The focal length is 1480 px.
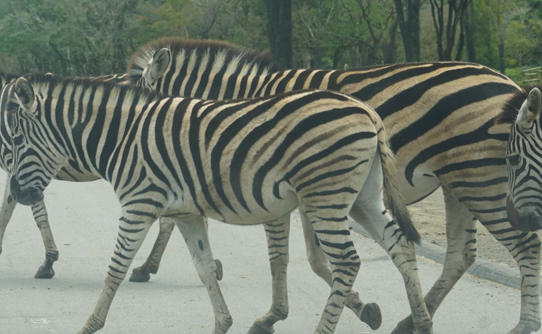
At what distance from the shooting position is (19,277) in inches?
576

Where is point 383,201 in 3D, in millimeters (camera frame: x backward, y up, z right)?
(-10243, -239, 773)

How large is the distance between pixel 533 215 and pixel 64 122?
12.1ft

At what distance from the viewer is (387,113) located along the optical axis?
11.0 meters

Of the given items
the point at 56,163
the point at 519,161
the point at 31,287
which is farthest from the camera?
the point at 31,287

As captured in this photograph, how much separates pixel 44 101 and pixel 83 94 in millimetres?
346

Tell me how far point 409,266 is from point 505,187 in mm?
1058

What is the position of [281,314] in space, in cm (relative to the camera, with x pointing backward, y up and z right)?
(-1089, -108, 7)

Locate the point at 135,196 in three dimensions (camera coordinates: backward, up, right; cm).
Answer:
(-1003, -20, -92)

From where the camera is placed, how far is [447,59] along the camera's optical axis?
187 feet

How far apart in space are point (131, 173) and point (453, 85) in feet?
7.88

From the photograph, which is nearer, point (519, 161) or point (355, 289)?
point (519, 161)

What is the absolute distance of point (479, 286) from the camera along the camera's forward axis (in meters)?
13.3

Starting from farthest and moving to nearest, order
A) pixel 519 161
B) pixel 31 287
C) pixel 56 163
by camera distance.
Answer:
pixel 31 287 > pixel 56 163 > pixel 519 161

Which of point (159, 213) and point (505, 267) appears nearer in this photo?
point (159, 213)

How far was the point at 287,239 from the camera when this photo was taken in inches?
441

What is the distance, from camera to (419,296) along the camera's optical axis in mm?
9535

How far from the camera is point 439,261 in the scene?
15246mm

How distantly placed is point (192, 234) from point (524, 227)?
93.2 inches

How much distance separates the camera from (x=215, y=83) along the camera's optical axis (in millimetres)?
13727

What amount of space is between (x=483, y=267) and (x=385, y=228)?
14.6ft

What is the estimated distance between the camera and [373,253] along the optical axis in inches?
649

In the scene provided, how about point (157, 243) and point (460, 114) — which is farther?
point (157, 243)
